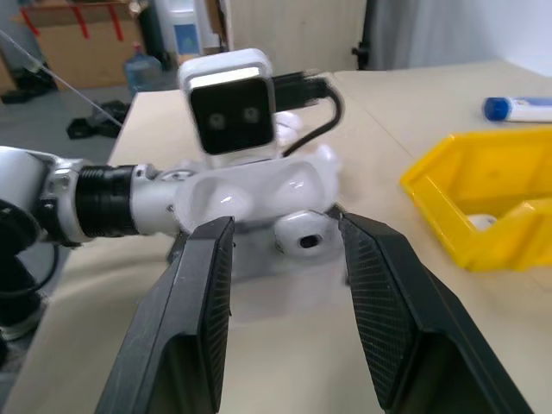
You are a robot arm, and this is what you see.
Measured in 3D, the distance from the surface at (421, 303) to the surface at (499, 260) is 25.4 cm.
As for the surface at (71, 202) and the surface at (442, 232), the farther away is the surface at (442, 232).
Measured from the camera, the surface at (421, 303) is 6.1 cm away.
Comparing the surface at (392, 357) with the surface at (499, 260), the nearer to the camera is the surface at (392, 357).
